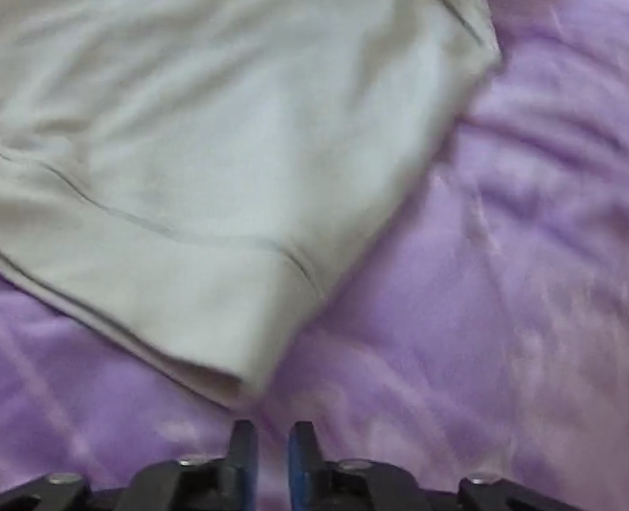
What distance separates the surface at (417, 60) from the camera in mm?
Answer:
343 millimeters from the camera.
Could you estimate how far the surface at (577, 443) is from the camera in mm?
Answer:
It's about 194 millimeters away.
How far is it from the surface at (577, 443) over to the surface at (574, 357) in mm?
Answer:
Just about 33 millimeters.
Between the surface at (342, 161) and the surface at (225, 21), which is nearer the lens?
Answer:
Closer: the surface at (342, 161)
Need the farther of the surface at (559, 232) and the surface at (574, 357) from the camera.
Answer:
The surface at (559, 232) is farther.
Report the depth value at the surface at (321, 33). I need it in mm.
Answer:
I'd estimate 345 millimeters.
How far does the surface at (559, 232) sit from the surface at (321, 33) in mm?
Answer:
Close to 189 millimeters.
